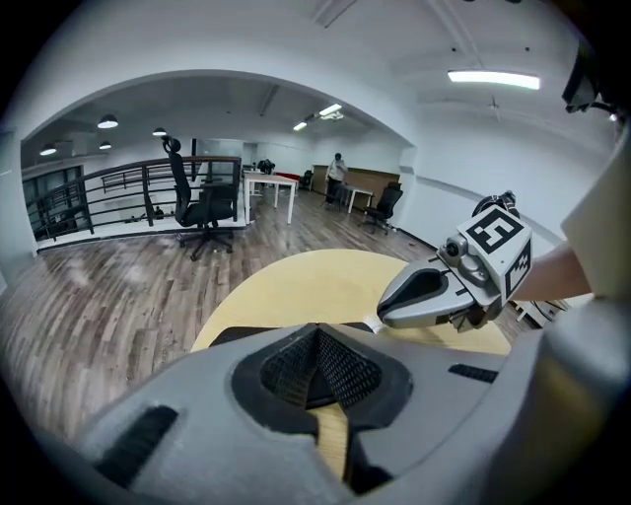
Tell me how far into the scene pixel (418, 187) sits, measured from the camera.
300 centimetres

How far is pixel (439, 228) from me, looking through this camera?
272 centimetres

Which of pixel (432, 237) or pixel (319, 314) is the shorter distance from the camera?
pixel (319, 314)

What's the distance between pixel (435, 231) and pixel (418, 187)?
111 centimetres

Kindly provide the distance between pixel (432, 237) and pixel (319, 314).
380 centimetres

